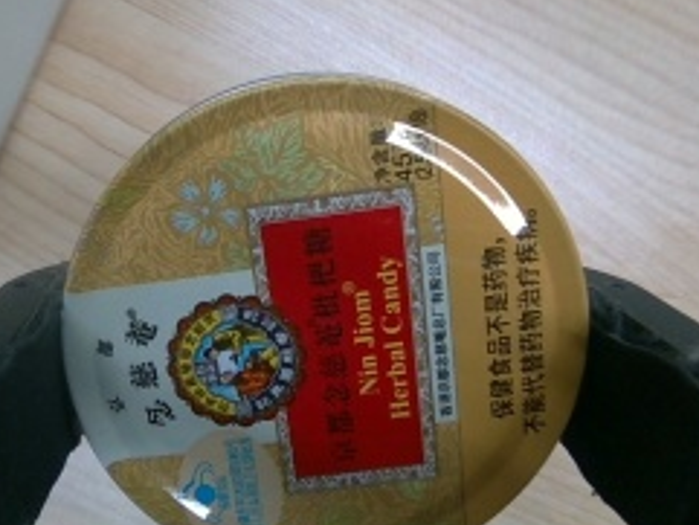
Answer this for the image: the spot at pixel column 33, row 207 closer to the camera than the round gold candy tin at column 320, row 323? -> no
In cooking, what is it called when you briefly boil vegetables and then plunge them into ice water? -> Blanching
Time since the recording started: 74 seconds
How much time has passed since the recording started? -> 74 seconds
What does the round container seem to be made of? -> It seems to be made of shiny metal.
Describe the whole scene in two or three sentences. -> A round gold tin of Nin Jiom Herbal Candy is held between two dark gripper fingers, one on each side. The lid has a red label, Chinese writing, a floral pattern and a round emblem, and it appears turned sideways. Behind it is a pale surface with a wood grain.
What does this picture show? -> It shows a decorated round candy tin gripped by two dark fingers above a light wood-grain surface.
